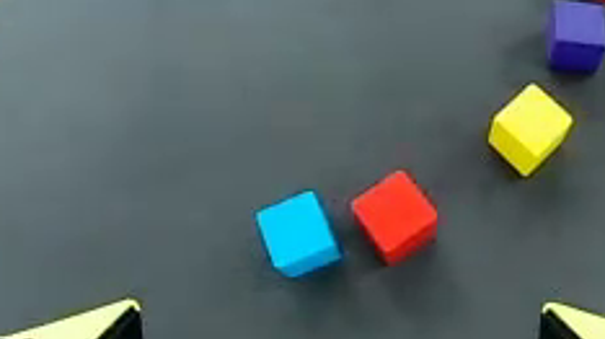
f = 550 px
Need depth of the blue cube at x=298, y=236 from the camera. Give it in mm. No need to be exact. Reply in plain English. I'd estimate 253 millimeters.
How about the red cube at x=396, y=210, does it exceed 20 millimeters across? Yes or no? Yes.
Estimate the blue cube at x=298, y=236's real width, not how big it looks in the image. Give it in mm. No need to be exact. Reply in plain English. My estimate is 31 millimeters.
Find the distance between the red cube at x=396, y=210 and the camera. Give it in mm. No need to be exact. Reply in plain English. It's roughly 252 millimeters from the lens.
